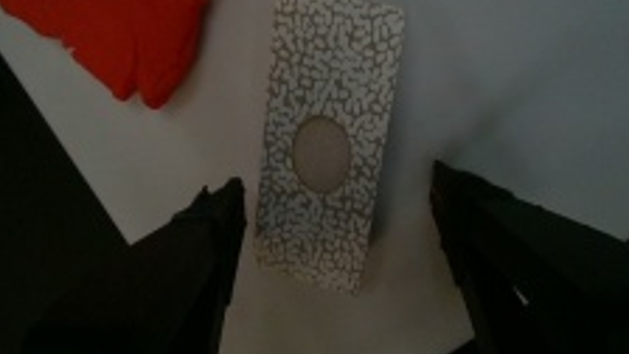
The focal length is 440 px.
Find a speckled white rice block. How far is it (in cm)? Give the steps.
Location: (324, 133)
Endpoints: (266, 129), (383, 141)
Size in pixels = √((383 − 266)² + (141 − 129)²) = 118 px
True size ≈ 3.6 cm
Depth = focal length × true size / size in pixels = 440 × 3.6 / 118 = 13.4 cm
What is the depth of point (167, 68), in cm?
14.9
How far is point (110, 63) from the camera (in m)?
0.152
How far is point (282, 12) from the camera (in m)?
0.128
